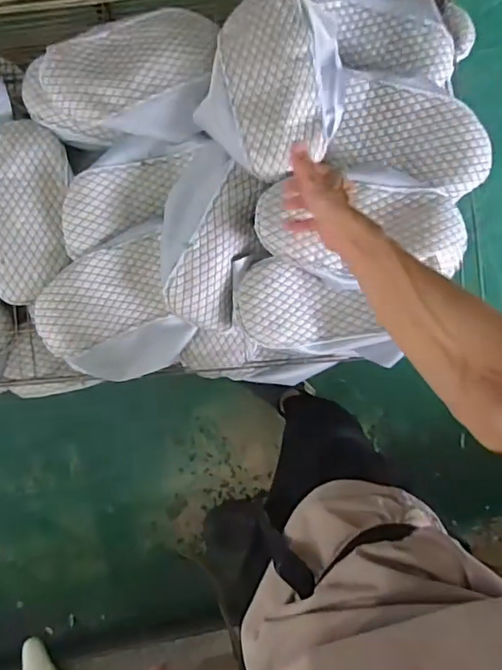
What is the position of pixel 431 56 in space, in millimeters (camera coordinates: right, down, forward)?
(288, -456, 872)

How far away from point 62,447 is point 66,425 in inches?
2.59

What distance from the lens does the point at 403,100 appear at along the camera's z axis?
0.851 m

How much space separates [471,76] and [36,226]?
124.4 cm

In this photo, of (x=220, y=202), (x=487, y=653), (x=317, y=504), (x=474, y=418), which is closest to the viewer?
(x=487, y=653)

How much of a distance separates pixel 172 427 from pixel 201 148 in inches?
32.62

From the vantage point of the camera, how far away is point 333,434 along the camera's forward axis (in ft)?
2.564

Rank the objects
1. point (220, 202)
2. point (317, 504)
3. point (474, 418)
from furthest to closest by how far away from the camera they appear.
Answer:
point (220, 202) → point (317, 504) → point (474, 418)

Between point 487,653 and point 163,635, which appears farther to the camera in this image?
point 163,635

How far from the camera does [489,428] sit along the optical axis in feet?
1.347

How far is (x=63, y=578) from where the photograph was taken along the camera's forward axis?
137.7 cm

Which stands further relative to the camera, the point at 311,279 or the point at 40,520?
the point at 40,520

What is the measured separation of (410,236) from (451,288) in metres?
0.349

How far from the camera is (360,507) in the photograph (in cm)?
51.3

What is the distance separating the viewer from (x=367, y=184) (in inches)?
32.64

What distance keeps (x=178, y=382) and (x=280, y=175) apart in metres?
0.769

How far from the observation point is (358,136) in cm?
87.6

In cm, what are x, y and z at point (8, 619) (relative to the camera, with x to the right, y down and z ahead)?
(-70.4, 81.4, 144.7)

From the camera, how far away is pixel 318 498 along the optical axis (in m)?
0.530

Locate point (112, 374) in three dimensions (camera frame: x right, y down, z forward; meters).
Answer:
(-0.242, 0.066, 0.872)

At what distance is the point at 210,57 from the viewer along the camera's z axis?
2.716 feet

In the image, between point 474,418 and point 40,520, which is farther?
point 40,520

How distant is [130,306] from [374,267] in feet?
1.531
